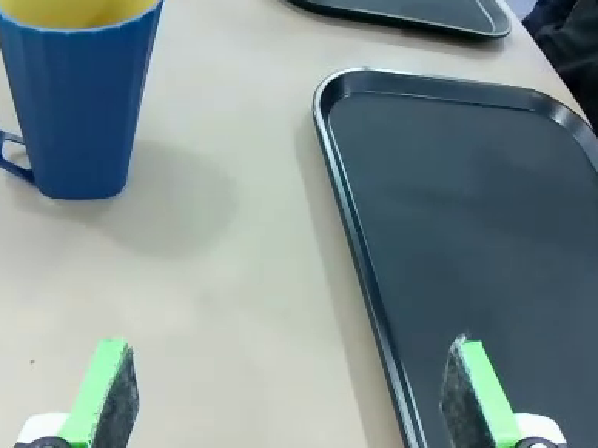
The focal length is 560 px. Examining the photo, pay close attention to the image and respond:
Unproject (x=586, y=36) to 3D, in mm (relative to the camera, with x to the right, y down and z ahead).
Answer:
(339, -217, 567)

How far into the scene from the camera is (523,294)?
12.77 inches

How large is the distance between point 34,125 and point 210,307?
0.124m

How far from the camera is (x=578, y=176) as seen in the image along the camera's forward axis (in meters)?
0.412

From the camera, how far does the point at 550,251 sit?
1.157 feet

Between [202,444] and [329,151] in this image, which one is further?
[329,151]

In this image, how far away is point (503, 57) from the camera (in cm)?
50.7

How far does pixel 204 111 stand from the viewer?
356 mm

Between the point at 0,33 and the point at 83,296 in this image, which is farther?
the point at 83,296

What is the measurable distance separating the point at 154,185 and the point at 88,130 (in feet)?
0.230

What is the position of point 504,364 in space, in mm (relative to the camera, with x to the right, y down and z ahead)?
(115, 79, 290)

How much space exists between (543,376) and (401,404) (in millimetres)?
102

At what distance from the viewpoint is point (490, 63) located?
1.609 ft

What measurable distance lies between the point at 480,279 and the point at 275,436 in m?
0.158

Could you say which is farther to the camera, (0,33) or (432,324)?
(432,324)

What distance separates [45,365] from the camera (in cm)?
23.2

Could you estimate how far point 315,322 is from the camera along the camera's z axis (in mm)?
283

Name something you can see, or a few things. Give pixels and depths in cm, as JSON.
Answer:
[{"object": "mug", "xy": [74, 70], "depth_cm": 21.0}]
